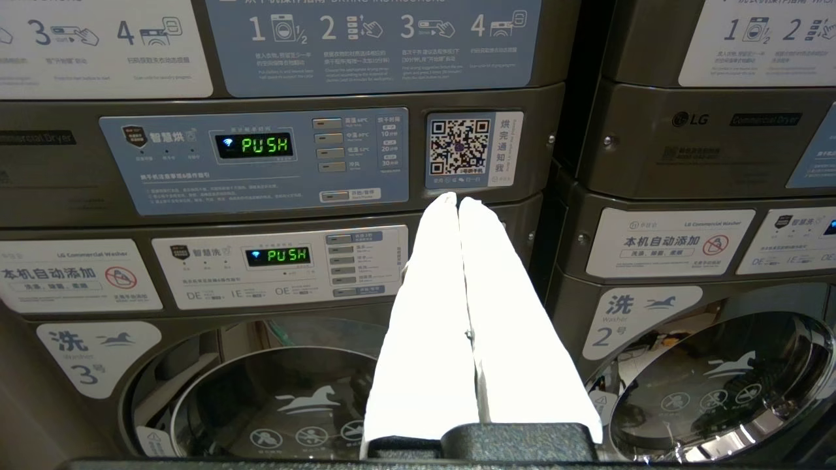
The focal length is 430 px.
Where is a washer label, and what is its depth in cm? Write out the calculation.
Pixel: (666, 243)
Edges: (594, 243), (739, 244)
Apparent span = sqrt((739 - 594)^2 + (244 - 243)^2) = 145 px
Physical span: about 19.3 cm
Distance from the camera = focal length * physical span / apparent span = 430 * 19.3 / 145 = 57.2 cm
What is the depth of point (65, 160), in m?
0.407
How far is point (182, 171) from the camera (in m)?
0.419
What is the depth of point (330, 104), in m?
0.398
